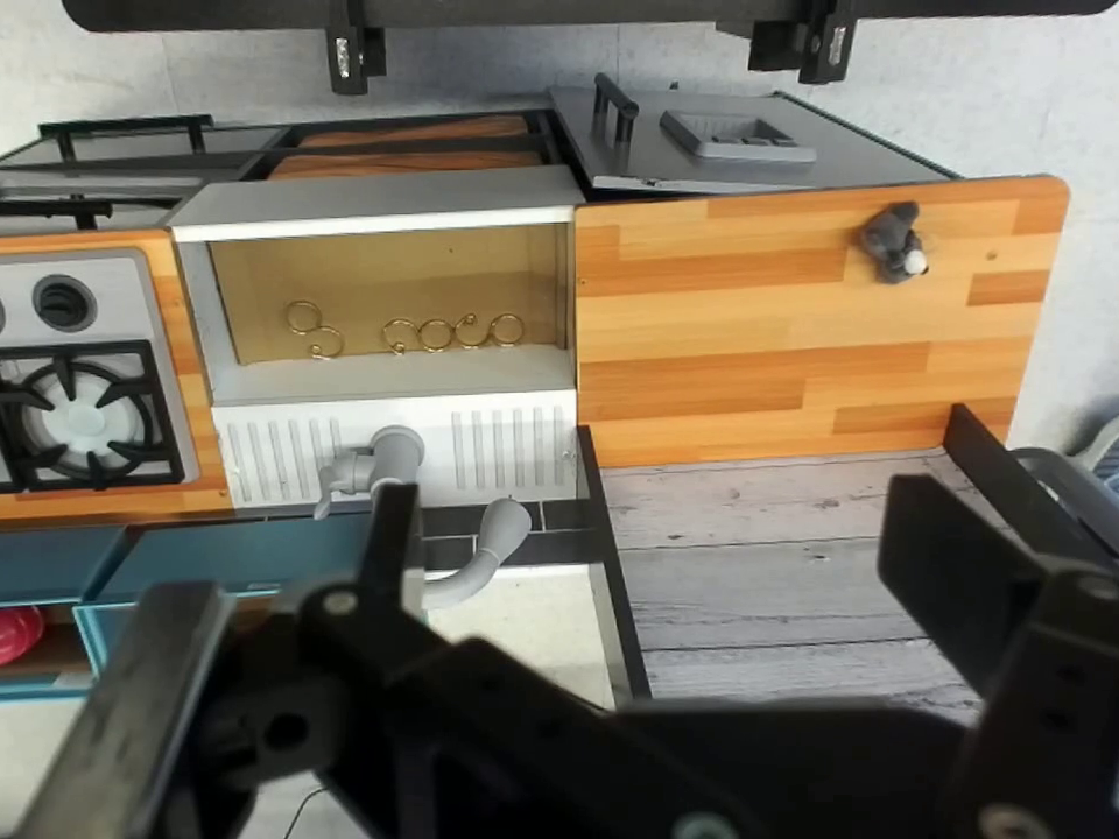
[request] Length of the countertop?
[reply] 0.427 m
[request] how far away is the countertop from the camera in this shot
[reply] 0.772 m
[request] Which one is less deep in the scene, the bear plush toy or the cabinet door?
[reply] The bear plush toy
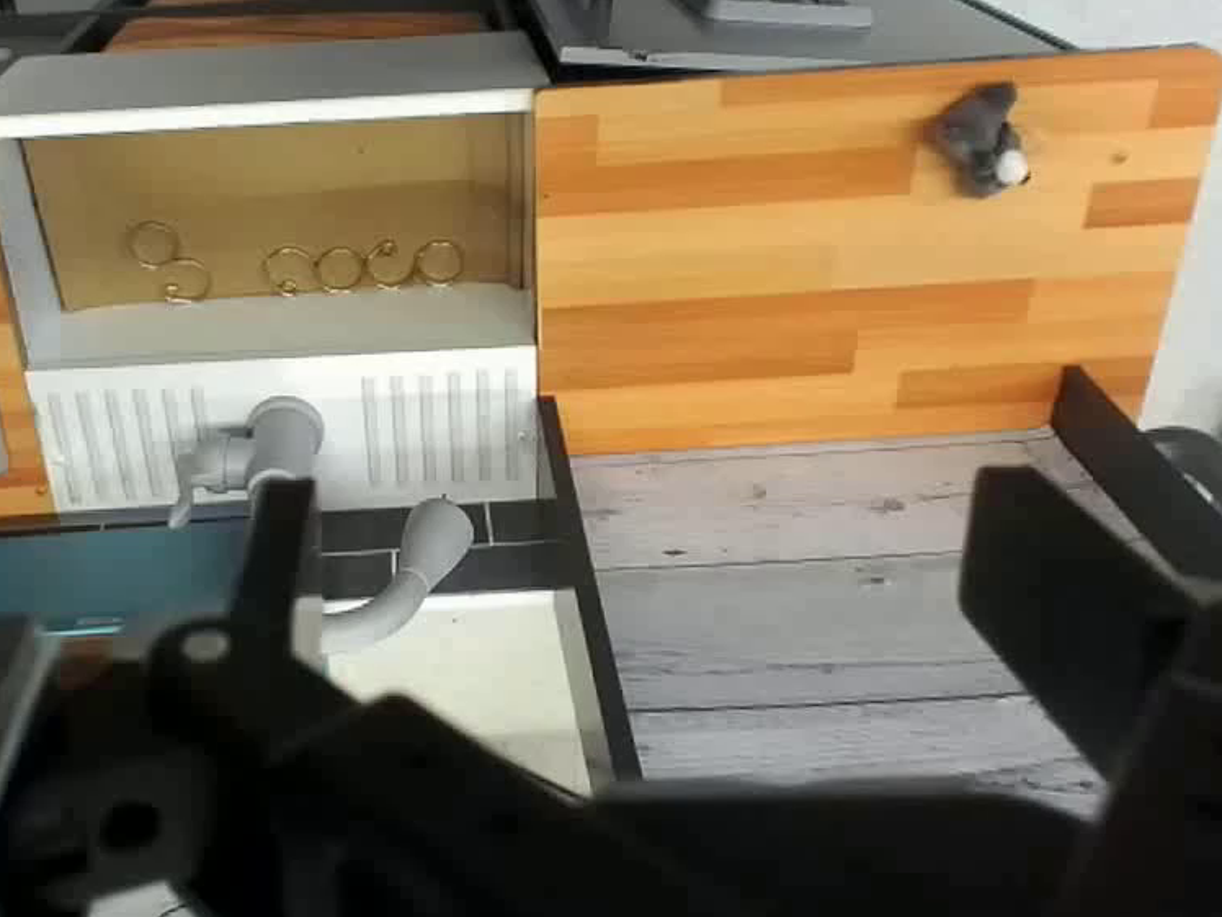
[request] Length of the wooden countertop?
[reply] 0.426 m
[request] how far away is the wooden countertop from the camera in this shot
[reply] 0.768 m
